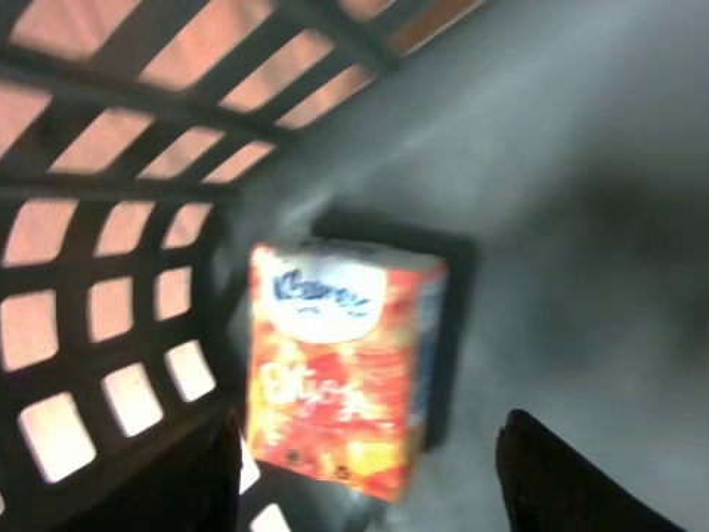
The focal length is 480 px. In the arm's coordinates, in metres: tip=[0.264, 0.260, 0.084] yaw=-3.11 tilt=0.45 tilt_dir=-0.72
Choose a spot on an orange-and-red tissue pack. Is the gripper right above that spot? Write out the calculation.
Orange-and-red tissue pack: pixel (341, 371)
Where the gripper would land: (409, 373)
Error right in the image ≈ -0.018 m
Error up in the image ≈ 0.000 m
Image right, in the arm's axes = (cos(yaw), sin(yaw)) = (cos(-3.11), sin(-3.11)) = (-1.000, -0.032)
Image up, in the arm's axes = (-sin(yaw), cos(yaw)) = (0.032, -1.000)
Move = error right · image right + error up · image up = -0.018 · (-1.000, -0.032) + 0.000 · (0.032, -1.000) = (0.018, 0.001) m
Goal = tip + move = (0.264, 0.260) + (0.018, 0.001) = (0.282, 0.261) m
Distance to move = √(0.018² + 0.001²) = 0.018 m
Lined up (within 0.02 m)? 0.018 < 0.02, so yes
